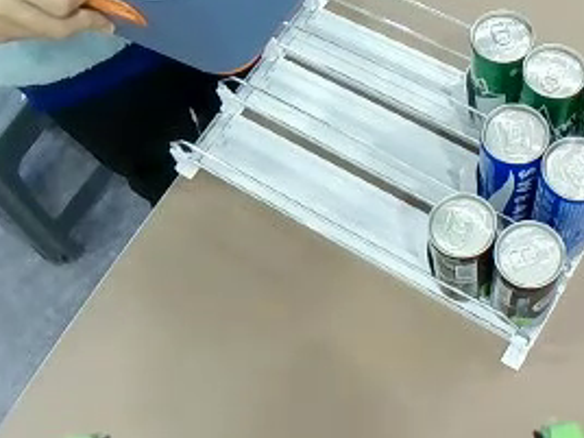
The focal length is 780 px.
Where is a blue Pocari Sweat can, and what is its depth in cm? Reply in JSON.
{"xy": [513, 134], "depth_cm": 57.4}
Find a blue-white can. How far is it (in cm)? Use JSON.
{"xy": [576, 171], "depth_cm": 55.3}
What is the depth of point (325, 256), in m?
0.710
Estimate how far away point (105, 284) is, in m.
0.732
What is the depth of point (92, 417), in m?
0.681
